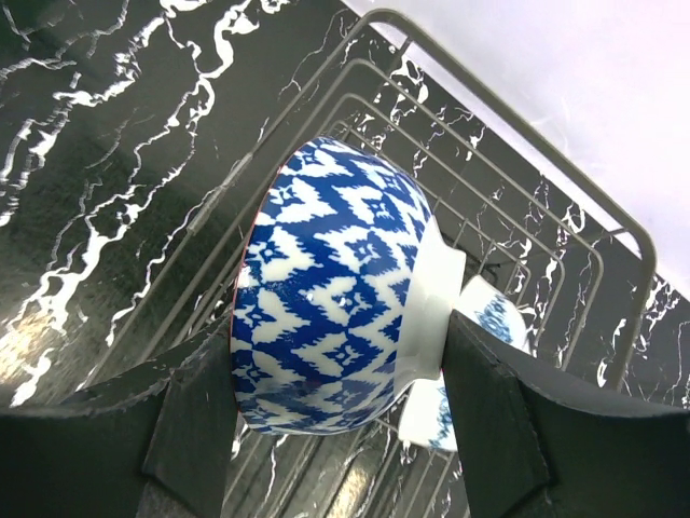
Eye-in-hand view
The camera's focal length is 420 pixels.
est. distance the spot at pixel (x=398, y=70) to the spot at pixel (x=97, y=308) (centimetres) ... 30.0
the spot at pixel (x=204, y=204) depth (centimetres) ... 29.6
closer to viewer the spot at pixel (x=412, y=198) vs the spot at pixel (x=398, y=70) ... spot at pixel (x=412, y=198)
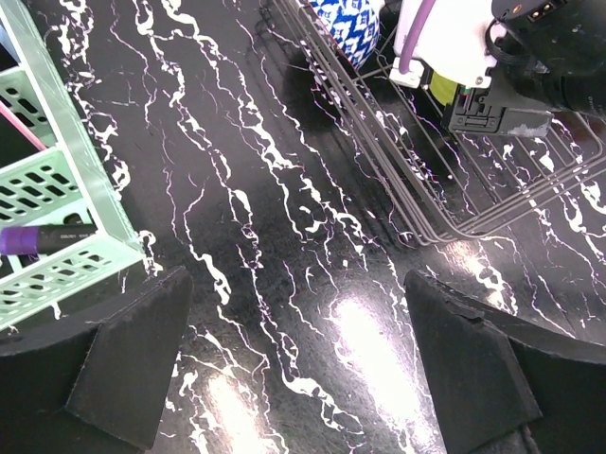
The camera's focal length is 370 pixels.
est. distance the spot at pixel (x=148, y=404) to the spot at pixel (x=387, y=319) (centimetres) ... 28.4
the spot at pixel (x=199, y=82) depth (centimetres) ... 40.9
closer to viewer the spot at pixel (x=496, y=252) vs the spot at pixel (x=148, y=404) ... spot at pixel (x=148, y=404)
